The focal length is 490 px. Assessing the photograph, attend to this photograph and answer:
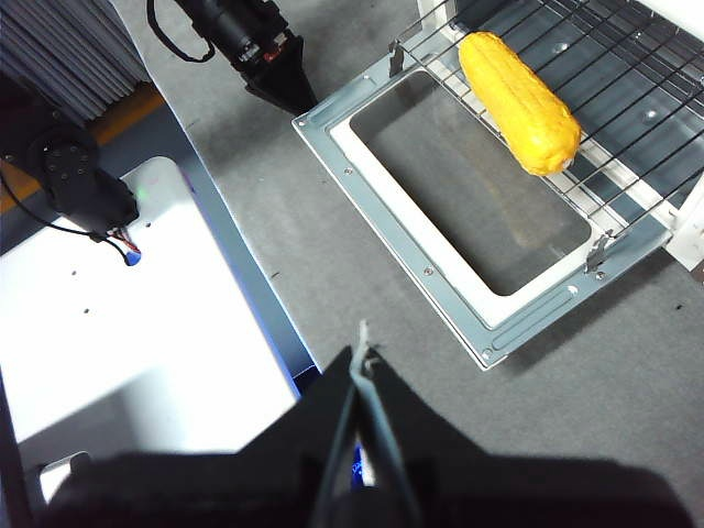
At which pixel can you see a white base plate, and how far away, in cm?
(132,330), 47.1 cm

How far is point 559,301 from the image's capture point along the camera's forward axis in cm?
34.8

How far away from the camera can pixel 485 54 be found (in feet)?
1.141

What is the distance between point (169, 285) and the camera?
1.569 feet

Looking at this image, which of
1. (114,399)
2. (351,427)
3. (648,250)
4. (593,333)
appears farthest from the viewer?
(114,399)

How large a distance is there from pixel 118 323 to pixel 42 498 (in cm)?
15.6

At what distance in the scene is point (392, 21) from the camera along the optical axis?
0.539 m

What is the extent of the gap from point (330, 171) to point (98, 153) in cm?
22.5

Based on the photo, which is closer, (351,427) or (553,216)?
(351,427)

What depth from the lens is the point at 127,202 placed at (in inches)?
20.02

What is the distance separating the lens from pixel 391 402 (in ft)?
0.317

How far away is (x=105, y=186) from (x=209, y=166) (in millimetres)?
101

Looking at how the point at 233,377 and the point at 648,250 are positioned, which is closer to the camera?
the point at 648,250

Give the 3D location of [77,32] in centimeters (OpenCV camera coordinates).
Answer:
(-76.9, -62.5, 134.9)

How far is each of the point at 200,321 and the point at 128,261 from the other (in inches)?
4.32

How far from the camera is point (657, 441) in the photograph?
0.339m

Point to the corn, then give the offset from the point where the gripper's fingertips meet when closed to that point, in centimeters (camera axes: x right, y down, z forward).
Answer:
[519, 101], offset (10.2, -13.0, 18.7)

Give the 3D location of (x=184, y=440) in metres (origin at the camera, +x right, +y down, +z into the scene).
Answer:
(-0.149, 0.150, 0.420)

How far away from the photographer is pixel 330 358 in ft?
1.370

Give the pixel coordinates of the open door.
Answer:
[402,237]
